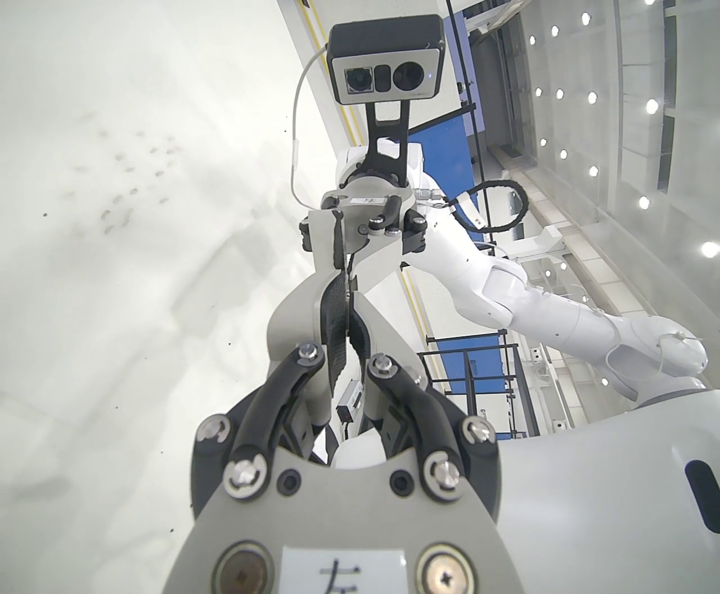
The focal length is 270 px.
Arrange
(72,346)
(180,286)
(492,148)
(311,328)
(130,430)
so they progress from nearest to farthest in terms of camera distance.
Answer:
(311,328), (72,346), (130,430), (180,286), (492,148)

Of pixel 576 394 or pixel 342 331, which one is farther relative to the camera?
pixel 576 394

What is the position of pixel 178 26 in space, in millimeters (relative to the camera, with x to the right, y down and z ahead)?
(-166, -260, 235)

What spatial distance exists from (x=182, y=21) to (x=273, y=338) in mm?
349

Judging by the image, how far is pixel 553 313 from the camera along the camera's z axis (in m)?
0.419

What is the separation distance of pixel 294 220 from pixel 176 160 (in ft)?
0.590

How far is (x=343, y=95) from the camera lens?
6.61 inches

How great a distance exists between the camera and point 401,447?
78 mm

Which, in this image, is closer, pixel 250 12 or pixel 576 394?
pixel 250 12

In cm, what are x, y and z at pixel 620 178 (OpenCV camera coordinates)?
(419.2, -183.1, 386.3)

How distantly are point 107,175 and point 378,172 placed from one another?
0.202m

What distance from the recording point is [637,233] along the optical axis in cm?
387.5

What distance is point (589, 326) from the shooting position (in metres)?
0.414

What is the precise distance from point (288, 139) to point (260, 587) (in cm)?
46.9

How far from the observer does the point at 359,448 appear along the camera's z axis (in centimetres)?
43.7

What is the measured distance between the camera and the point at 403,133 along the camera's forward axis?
8.26 inches

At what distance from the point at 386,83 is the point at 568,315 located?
17.69 inches

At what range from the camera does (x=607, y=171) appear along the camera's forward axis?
4061 millimetres

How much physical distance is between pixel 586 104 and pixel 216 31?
6.051m

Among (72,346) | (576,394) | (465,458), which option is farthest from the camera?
(576,394)

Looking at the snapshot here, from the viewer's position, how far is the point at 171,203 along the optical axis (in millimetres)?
216

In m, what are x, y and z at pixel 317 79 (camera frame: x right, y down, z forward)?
(-0.265, -1.764, 2.116)

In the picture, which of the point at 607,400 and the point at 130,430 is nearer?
the point at 130,430
